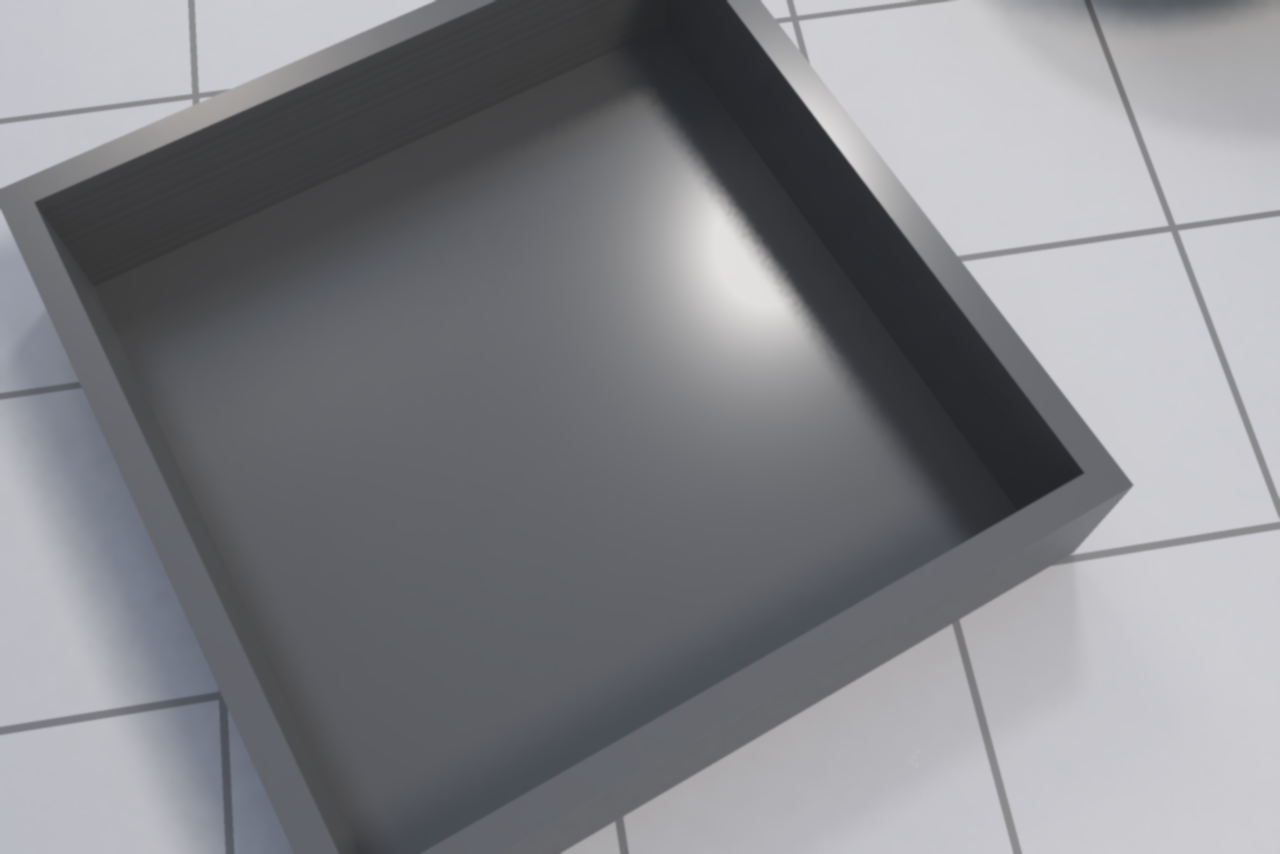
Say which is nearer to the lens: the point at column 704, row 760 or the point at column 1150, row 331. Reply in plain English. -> Checking the point at column 704, row 760 against the point at column 1150, row 331, the one with less depth is the point at column 704, row 760.
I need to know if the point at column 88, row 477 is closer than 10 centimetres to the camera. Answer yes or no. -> no
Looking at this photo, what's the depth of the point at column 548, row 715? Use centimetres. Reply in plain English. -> Along the camera's viewing axis, the point at column 548, row 715 is 20.4 centimetres out.
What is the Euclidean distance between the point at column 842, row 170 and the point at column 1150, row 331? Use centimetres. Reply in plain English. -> distance from the point at column 842, row 170 to the point at column 1150, row 331 is roughly 6.2 centimetres
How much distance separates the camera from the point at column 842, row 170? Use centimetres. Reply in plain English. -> Looking through the camera, the point at column 842, row 170 is about 21.7 centimetres away.
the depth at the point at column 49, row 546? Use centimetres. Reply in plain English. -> The point at column 49, row 546 sits 21.7 centimetres from the camera.
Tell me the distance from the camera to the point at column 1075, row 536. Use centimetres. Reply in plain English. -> The camera's distance to the point at column 1075, row 536 comes out to 20.4 centimetres.
